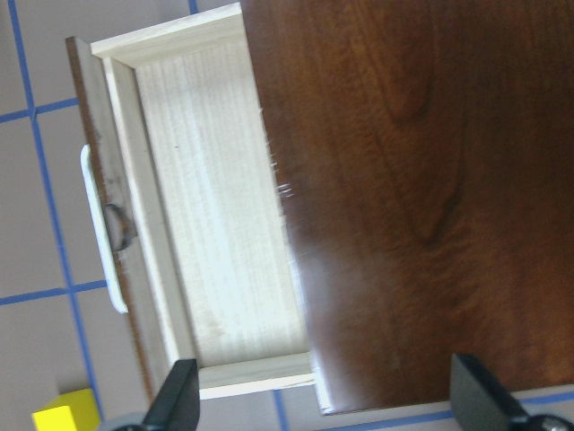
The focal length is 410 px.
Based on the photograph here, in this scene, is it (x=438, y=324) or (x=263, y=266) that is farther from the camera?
(x=263, y=266)

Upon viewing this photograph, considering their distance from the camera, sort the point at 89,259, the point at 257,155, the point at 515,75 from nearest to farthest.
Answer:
the point at 515,75 → the point at 257,155 → the point at 89,259

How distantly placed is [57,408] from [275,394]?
0.920 feet

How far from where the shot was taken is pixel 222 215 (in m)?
0.492

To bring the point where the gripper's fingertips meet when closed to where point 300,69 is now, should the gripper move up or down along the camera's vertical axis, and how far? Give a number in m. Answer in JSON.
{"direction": "up", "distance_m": 0.162}

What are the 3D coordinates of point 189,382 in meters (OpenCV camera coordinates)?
(-0.033, 0.054, 0.134)

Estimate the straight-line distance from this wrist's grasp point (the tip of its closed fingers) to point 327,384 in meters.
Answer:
0.161

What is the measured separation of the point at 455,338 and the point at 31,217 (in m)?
0.545

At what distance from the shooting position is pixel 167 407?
0.378ft

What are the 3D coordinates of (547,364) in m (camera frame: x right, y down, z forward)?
(0.179, 0.104, 0.287)

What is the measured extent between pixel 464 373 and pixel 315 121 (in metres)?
0.205

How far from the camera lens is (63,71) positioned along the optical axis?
21.42 inches

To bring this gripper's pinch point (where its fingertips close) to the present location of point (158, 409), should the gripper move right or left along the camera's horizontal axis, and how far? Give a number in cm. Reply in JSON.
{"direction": "left", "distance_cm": 4.8}

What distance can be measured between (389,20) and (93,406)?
0.586 m

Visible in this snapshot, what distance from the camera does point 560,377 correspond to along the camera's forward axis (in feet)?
0.938

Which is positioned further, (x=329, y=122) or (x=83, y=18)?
(x=83, y=18)

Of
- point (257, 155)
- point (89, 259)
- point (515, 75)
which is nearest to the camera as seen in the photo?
point (515, 75)

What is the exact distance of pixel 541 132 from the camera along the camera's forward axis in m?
0.282

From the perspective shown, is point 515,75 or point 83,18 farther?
point 83,18

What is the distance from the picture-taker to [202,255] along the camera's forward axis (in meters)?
0.502

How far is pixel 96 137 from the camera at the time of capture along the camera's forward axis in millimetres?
399

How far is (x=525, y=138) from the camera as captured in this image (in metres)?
0.283

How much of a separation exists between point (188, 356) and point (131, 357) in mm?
111

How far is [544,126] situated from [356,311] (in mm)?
181

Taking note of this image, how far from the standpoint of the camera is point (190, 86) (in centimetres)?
47.8

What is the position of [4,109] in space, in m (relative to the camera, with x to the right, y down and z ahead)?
(-0.385, -0.142, 0.556)

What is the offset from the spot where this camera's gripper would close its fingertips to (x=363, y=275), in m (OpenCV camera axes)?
(0.040, -0.015, 0.137)
